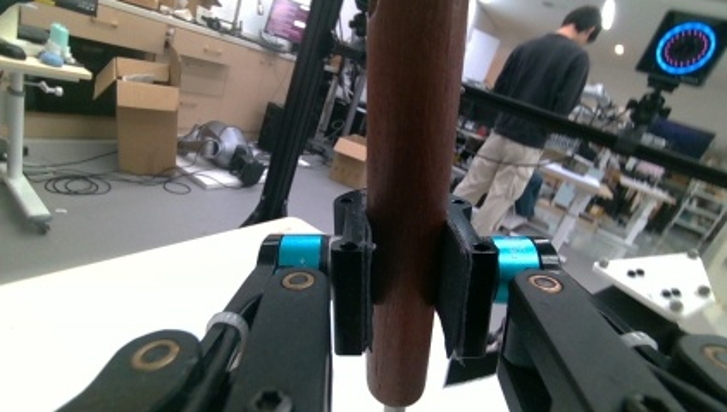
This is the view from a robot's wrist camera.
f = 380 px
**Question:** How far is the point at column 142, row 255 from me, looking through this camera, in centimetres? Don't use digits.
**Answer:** fifty centimetres

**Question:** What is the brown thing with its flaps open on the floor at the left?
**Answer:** A cardboard box.

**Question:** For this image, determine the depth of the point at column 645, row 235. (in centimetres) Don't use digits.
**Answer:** five hundred twenty-one centimetres

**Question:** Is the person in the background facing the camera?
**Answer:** No, they're turned away.

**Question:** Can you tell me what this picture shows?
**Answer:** A black robot gripper with bright blue parts holds a dark brown wooden rod above a white surface, in a cluttered workshop or lab where a person in a dark top stands in the background.

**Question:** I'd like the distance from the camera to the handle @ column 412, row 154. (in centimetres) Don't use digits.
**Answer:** eight centimetres

